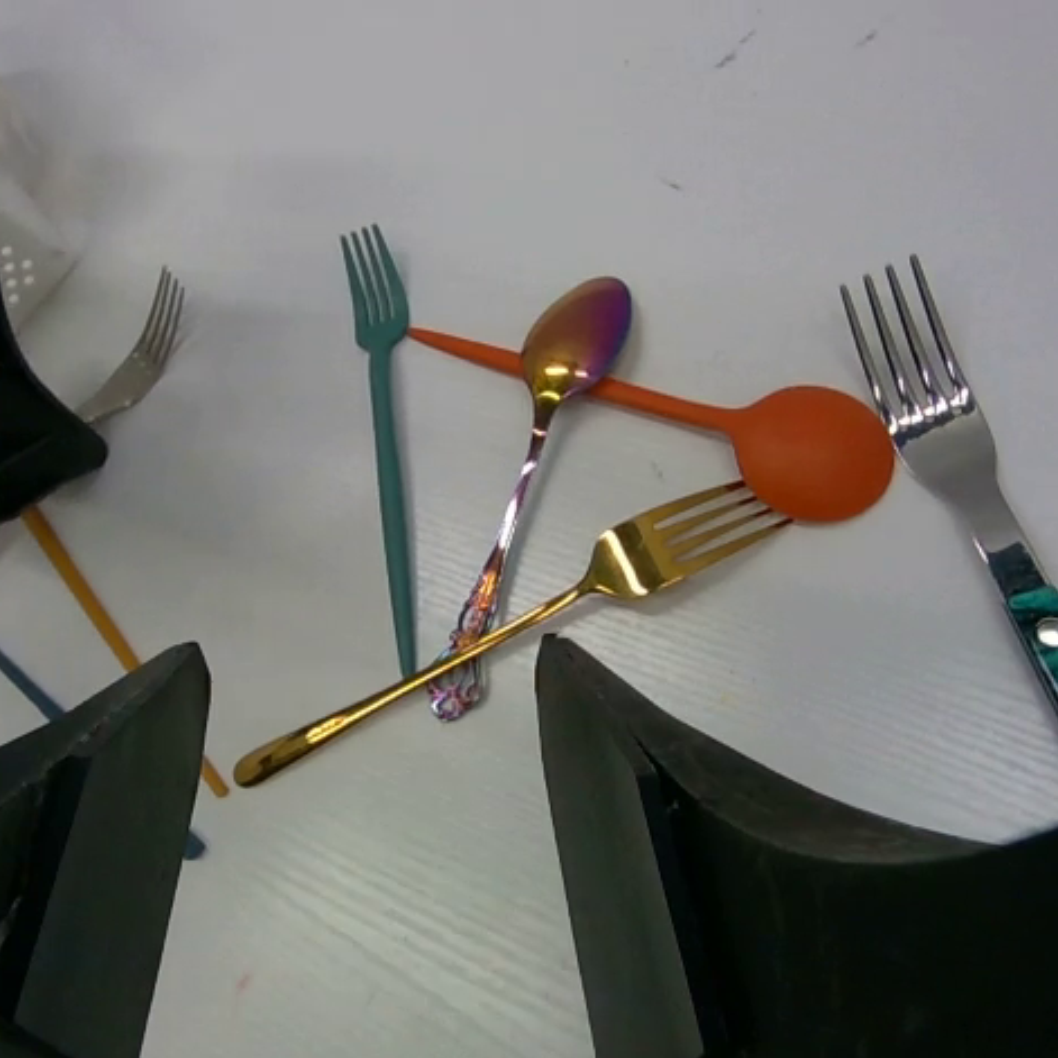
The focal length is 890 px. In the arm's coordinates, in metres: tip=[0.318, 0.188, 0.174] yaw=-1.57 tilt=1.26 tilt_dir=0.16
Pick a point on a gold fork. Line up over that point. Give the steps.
Gold fork: at (650, 551)
Where the gripper would land: (599, 752)
Offset right in the picture ≈ 0.025 m
Offset up in the picture ≈ 0.056 m
Picture right, in the arm's axes = (cos(yaw), sin(yaw)) = (cos(-1.57), sin(-1.57)) = (0.001, -1.000)
Picture up, in the arm's axes = (-sin(yaw), cos(yaw)) = (1.000, 0.001)
Move = offset right × picture right + offset up × picture up = 0.025 × (0.001, -1.000) + 0.056 × (1.000, 0.001) = (0.056, -0.025) m
Goal = tip + move = (0.318, 0.188) + (0.056, -0.025) = (0.374, 0.163) m
Distance to move = √(0.056² + (-0.025)²) = 0.061 m
Lined up before the move (within 0.02 m)? 0.061 ≥ 0.02, so no
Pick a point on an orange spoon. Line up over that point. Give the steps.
Orange spoon: at (814, 450)
Where the gripper would land: (599, 752)
Offset right in the picture ≈ 0.074 m
Offset up in the picture ≈ 0.081 m
Picture right, in the arm's axes = (cos(yaw), sin(yaw)) = (cos(-1.57), sin(-1.57)) = (0.001, -1.000)
Picture up, in the arm's axes = (-sin(yaw), cos(yaw)) = (1.000, 0.001)
Move = offset right × picture right + offset up × picture up = 0.074 × (0.001, -1.000) + 0.081 × (1.000, 0.001) = (0.081, -0.074) m
Goal = tip + move = (0.318, 0.188) + (0.081, -0.074) = (0.399, 0.114) m
Distance to move = √(0.081² + (-0.074)²) = 0.110 m
Lined up before the move (within 0.02 m)? 0.110 ≥ 0.02, so no
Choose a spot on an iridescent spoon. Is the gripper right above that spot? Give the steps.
Iridescent spoon: at (573, 342)
Where the gripper would land: (599, 752)
Offset right in the picture ≈ 0.009 m, after correcting for the viewing angle (in raw pixels, the point is left of the landing spot)
Offset up in the picture ≈ 0.131 m
Picture right, in the arm's axes = (cos(yaw), sin(yaw)) = (cos(-1.57), sin(-1.57)) = (0.001, -1.000)
Picture up, in the arm's axes = (-sin(yaw), cos(yaw)) = (1.000, 0.001)
Move = offset right × picture right + offset up × picture up = 0.009 × (0.001, -1.000) + 0.131 × (1.000, 0.001) = (0.131, -0.009) m
Goal = tip + move = (0.318, 0.188) + (0.131, -0.009) = (0.449, 0.179) m
Distance to move = √(0.131² + (-0.009)²) = 0.131 m
Lined up (within 0.02 m)? 0.131 ≥ 0.02, so no
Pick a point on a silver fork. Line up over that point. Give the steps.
Silver fork: at (924, 403)
Where the gripper would land: (599, 752)
Offset right in the picture ≈ 0.105 m
Offset up in the picture ≈ 0.092 m
Picture right, in the arm's axes = (cos(yaw), sin(yaw)) = (cos(-1.57), sin(-1.57)) = (0.001, -1.000)
Picture up, in the arm's axes = (-sin(yaw), cos(yaw)) = (1.000, 0.001)
Move = offset right × picture right + offset up × picture up = 0.105 × (0.001, -1.000) + 0.092 × (1.000, 0.001) = (0.092, -0.105) m
Goal = tip + move = (0.318, 0.188) + (0.092, -0.105) = (0.410, 0.083) m
Distance to move = √(0.092² + (-0.105)²) = 0.140 m
Lined up before the move (within 0.02 m)? 0.140 ≥ 0.02, so no
